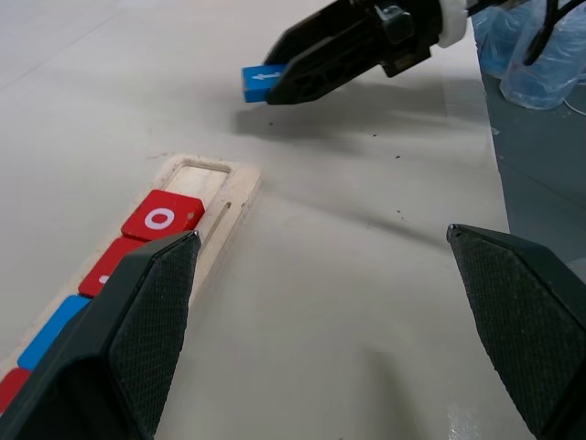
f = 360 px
As for point x=253, y=157 and point x=474, y=285, the farther away is point x=253, y=157.
Point x=496, y=217 appears at a camera distance of 18.4 cm.
Of point x=535, y=48 and point x=212, y=226, the shallower in depth is point x=212, y=226.
When point x=187, y=307 and point x=261, y=189 are compared by camera distance, the farther is point x=261, y=189.
